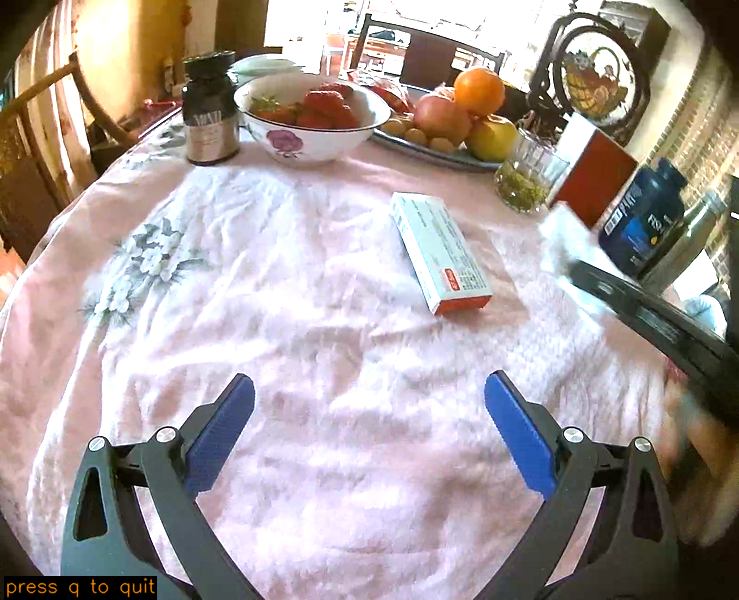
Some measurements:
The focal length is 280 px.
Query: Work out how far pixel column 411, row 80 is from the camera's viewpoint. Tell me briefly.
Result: The depth is 83.8 centimeters.
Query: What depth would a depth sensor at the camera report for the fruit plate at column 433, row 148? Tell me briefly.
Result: Roughly 30.1 centimeters from the viewpoint.
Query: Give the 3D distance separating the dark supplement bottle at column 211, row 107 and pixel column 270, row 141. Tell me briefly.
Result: Around 8.0 centimeters, point to point.
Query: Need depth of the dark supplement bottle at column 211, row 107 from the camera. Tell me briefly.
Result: Roughly 19.4 centimeters from the viewpoint.
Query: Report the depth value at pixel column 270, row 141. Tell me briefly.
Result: About 20.7 centimeters.
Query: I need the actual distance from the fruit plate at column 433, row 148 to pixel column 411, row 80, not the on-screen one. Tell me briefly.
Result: ~83.2 centimeters
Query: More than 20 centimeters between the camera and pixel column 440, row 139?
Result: Yes
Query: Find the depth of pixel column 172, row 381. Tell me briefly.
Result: 12.0 centimeters or so.
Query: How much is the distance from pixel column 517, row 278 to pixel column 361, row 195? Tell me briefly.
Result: Around 15.4 centimeters, point to point.
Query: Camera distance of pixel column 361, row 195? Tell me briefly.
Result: 23.9 centimeters from the camera.
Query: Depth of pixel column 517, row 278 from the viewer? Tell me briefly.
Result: Looks like 22.1 centimeters.
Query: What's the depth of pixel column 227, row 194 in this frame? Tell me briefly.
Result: Looks like 21.0 centimeters.
